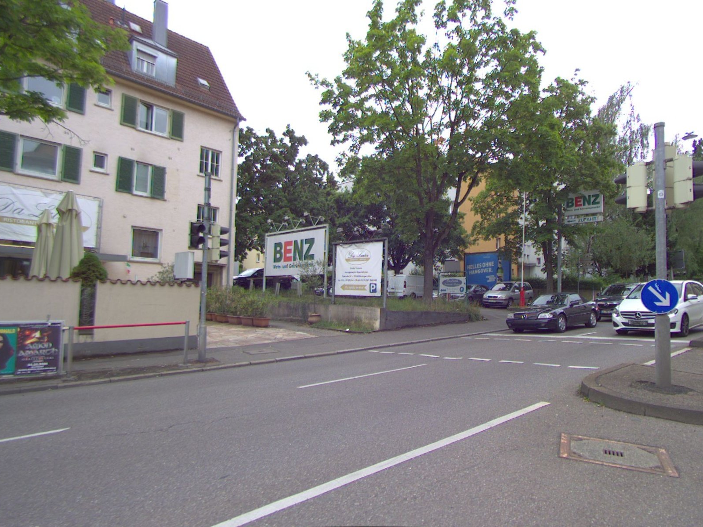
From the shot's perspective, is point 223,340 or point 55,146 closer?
point 223,340

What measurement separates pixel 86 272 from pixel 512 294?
22.4 m

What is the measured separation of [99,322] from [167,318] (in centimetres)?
146

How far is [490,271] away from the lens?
30788 mm

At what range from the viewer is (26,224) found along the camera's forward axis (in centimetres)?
1737

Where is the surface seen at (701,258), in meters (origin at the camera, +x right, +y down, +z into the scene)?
(48.48, -0.69, 57.97)

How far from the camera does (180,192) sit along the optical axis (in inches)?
858

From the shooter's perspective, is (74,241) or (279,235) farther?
(279,235)

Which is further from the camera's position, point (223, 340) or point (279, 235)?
point (279, 235)

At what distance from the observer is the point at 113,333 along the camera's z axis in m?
10.4

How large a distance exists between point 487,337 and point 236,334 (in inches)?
297

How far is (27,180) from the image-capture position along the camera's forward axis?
17741 mm

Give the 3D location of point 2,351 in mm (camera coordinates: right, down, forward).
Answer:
(-6016, 1475, 7728)

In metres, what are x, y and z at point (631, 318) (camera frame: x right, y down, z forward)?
(8.06, 1.52, 12.12)

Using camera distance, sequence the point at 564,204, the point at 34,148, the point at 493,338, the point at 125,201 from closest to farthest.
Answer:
the point at 493,338 → the point at 34,148 → the point at 125,201 → the point at 564,204

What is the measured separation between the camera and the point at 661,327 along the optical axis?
11.5m

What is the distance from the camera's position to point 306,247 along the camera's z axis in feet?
63.6

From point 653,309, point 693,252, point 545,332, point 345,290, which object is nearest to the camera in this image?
point 653,309

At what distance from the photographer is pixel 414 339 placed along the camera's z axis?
42.5 ft

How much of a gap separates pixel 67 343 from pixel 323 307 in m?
8.82

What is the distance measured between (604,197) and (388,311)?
1904cm

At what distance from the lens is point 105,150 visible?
774 inches

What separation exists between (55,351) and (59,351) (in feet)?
0.24
